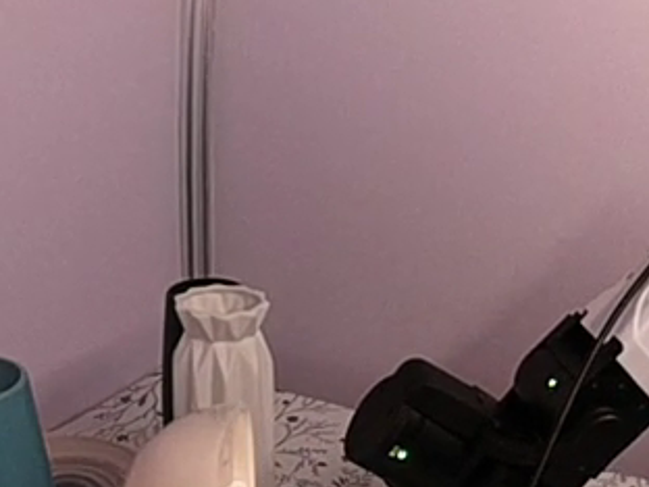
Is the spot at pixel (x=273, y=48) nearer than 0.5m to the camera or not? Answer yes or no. no
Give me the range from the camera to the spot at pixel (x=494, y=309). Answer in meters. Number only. 0.795
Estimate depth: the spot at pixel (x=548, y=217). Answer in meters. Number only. 0.743
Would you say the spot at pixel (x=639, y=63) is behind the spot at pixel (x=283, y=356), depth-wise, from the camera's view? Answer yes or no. no
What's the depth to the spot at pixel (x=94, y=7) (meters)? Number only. 0.734
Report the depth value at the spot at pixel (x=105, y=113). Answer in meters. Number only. 0.781
